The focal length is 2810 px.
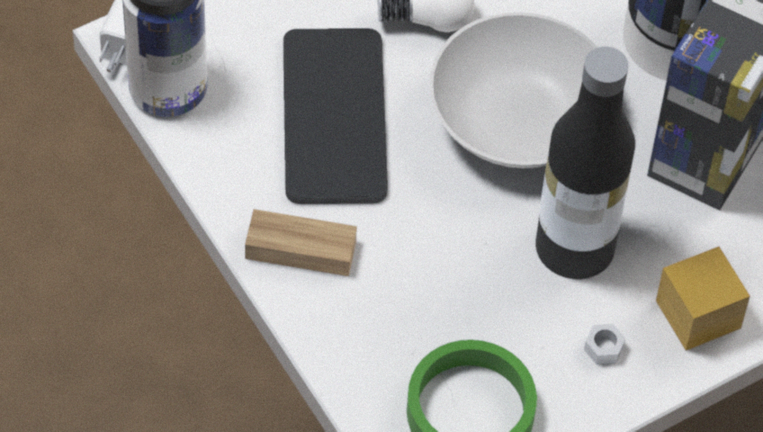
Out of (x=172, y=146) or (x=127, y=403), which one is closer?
(x=172, y=146)

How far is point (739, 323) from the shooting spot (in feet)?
6.726

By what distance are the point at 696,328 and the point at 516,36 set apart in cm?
28.7

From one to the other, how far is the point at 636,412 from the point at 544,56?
0.308 m

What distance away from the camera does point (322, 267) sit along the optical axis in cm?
206.8

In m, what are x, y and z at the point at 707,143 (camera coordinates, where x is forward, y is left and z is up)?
(2.055, -0.239, 0.053)

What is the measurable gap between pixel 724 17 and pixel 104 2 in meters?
1.335

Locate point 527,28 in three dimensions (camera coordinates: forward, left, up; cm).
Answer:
(215.9, -11.2, 14.4)

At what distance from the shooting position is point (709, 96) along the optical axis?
79.15 inches

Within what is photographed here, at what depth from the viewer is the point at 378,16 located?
85.90 inches

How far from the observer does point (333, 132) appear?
213.0cm

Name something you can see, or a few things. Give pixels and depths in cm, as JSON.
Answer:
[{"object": "block", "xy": [300, 242], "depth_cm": 206.2}, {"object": "nut", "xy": [605, 334], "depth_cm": 204.5}]

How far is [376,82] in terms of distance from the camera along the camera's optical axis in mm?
2157

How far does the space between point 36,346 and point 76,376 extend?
57mm

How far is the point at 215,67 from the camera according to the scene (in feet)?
7.117

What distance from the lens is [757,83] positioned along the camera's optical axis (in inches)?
78.55

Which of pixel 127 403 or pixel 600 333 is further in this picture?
pixel 127 403

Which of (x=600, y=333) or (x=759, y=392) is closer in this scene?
(x=600, y=333)
